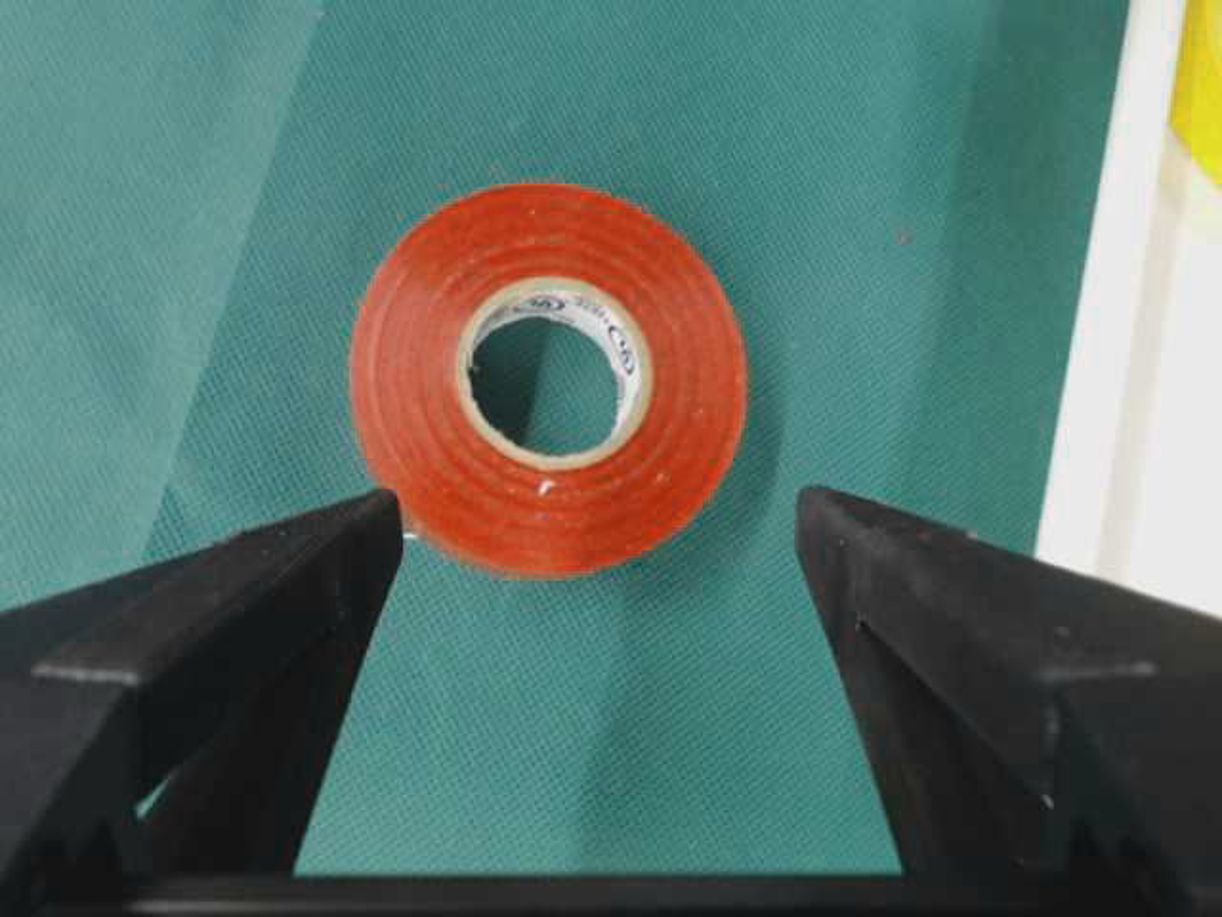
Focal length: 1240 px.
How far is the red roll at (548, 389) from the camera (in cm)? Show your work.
Physical span: about 7.4 cm
Edges: (548, 184), (548, 577)
Span in pixels = 577 - 184 = 393 px
Distance from the camera = focal length * physical span / span in pixels = 1240 * 7.4 / 393 = 23.3 cm
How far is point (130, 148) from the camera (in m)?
0.240
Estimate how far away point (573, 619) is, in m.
0.240
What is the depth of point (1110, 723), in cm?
8.1
